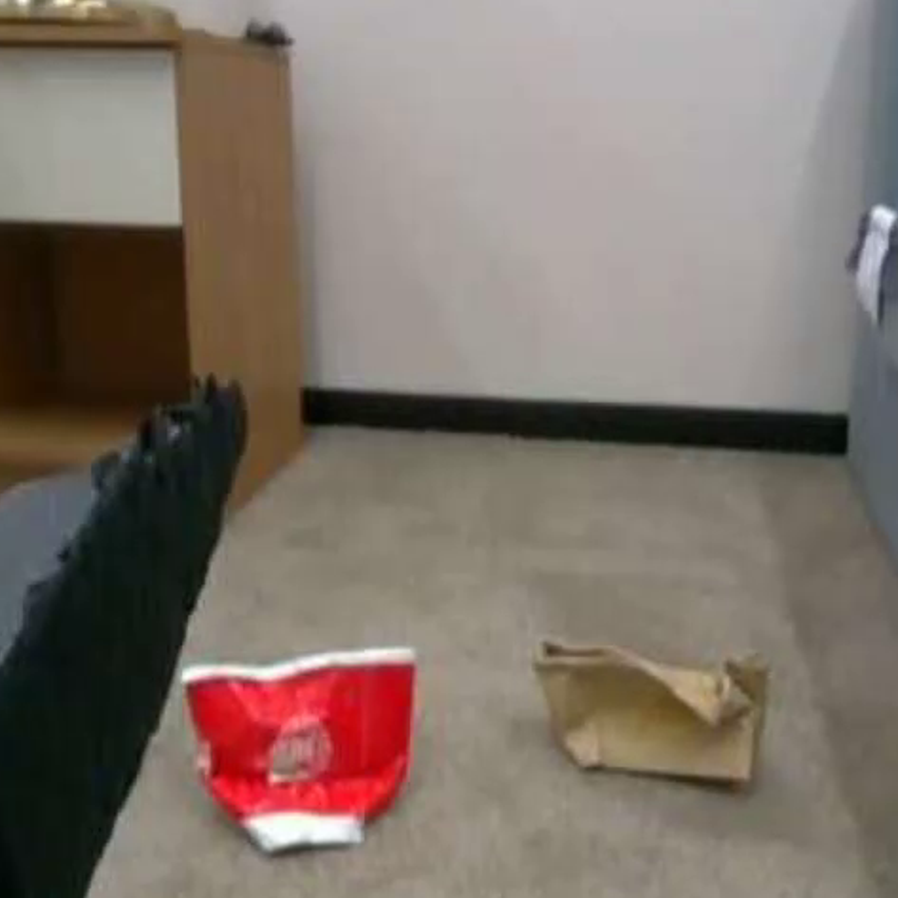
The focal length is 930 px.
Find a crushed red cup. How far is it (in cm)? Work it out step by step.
Pixel: (302, 737)
Opposite edges: (200, 762), (411, 742)
Size in the image = √((411 − 200)² + (762 − 742)²) = 212 px
True size ≈ 15.0 cm
Depth = focal length × true size / size in the image = 930 × 15.0 / 212 = 65.8 cm
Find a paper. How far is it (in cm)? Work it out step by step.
Pixel: (633, 714)
Opposite edges: (548, 705), (762, 721)
Size in the image = √((762 − 548)² + (721 − 705)²) = 215 px
True size ≈ 16.9 cm
Depth = focal length × true size / size in the image = 930 × 16.9 / 215 = 73.1 cm
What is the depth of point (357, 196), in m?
1.43
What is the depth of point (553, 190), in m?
1.40
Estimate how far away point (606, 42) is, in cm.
135.3
